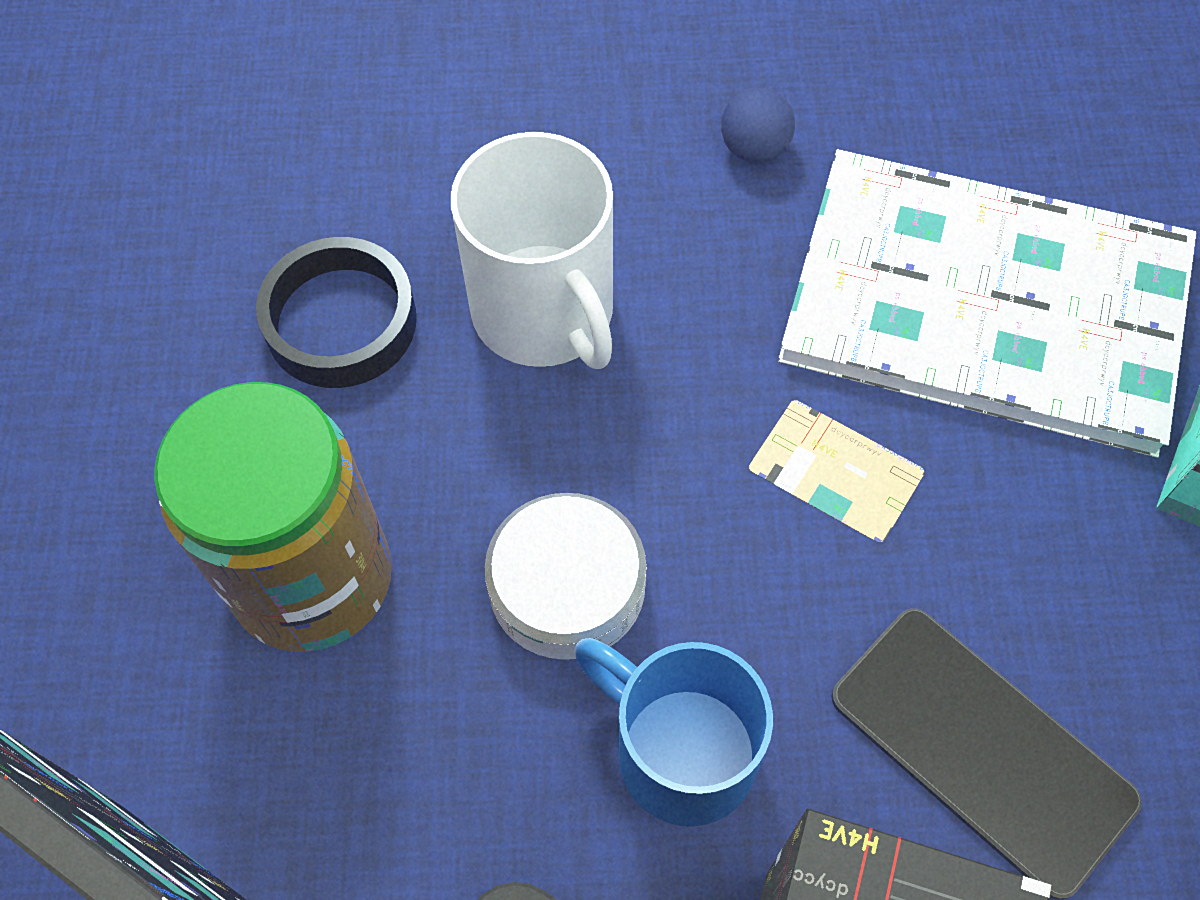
How long would a straight line from the surface at x=832, y=206 to the surface at x=1029, y=749 be, in centimeters? Just the number.
34.2
I'd like to know the distance between the mug near x=531, y=220 and the jar near x=274, y=515. Give it in centimeters. Just the number.
28.8
Please give distance of the surface at x=683, y=297 from the surface at x=479, y=10. Give it in centimeters. Just the number.
27.0
How far away from the viewer does the jar near x=274, y=515 sit, in centimeters? Just the number.
59.1
At what distance from the camera does the mug near x=531, y=220 appear, in centimeters? Just the number.
80.2
What's the depth to the surface at x=713, y=383, in centimeters? Just the number.
78.6
Find the distance between the surface at x=683, y=297 and the camera. Give it in centimeters. Just the number.
81.3
I want the one farther from the camera, the surface at x=537, y=73 or the surface at x=1029, y=749.
surface at x=537, y=73
